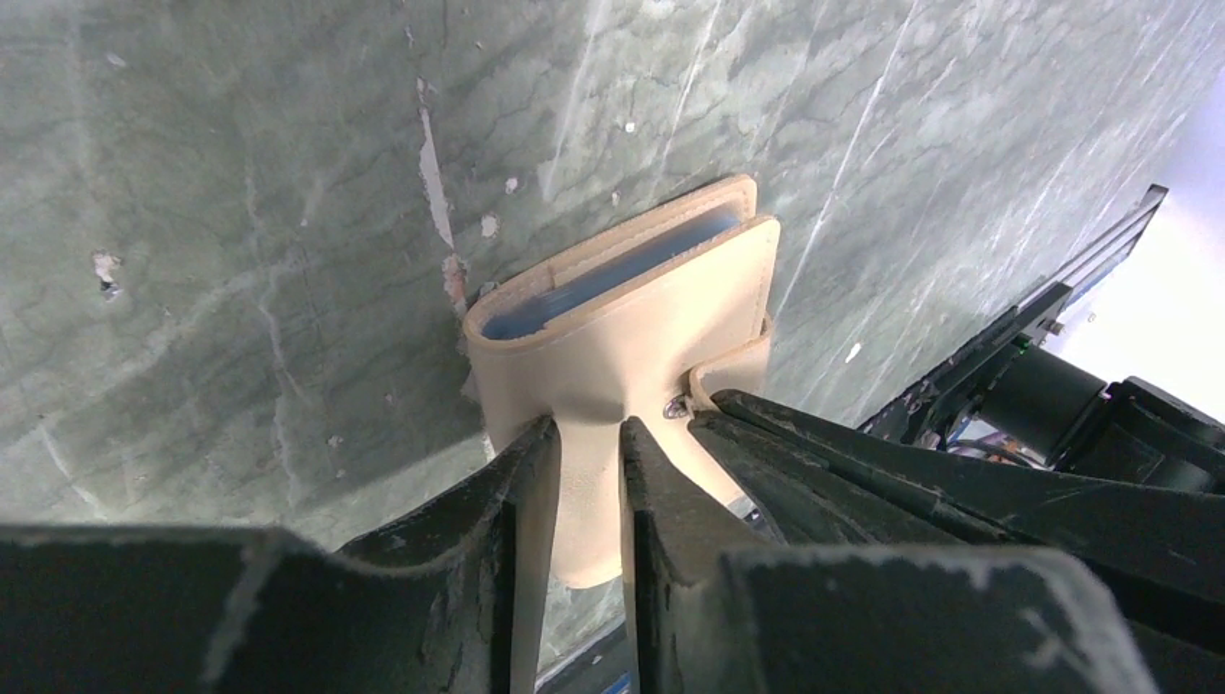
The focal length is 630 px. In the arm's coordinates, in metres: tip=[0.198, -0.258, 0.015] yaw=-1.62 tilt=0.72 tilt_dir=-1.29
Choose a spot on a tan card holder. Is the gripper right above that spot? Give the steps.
Tan card holder: pixel (660, 343)
Going straight down, the gripper lands at: (585, 424)
Error right in the image: about 0.021 m
Error up in the image: about 0.016 m
Image right, in the arm's axes = (cos(yaw), sin(yaw)) = (cos(-1.62), sin(-1.62)) = (-0.049, -0.999)
Image up, in the arm's axes = (-sin(yaw), cos(yaw)) = (0.999, -0.049)
Move = error right * image right + error up * image up = 0.021 * (-0.049, -0.999) + 0.016 * (0.999, -0.049) = (0.015, -0.022) m
Goal = tip + move = (0.198, -0.258) + (0.015, -0.022) = (0.213, -0.280) m
Length of the move = sqrt(0.015^2 + (-0.022)^2) = 0.027 m
Lined up (within 0.02 m)? 0.027 >= 0.02, so no
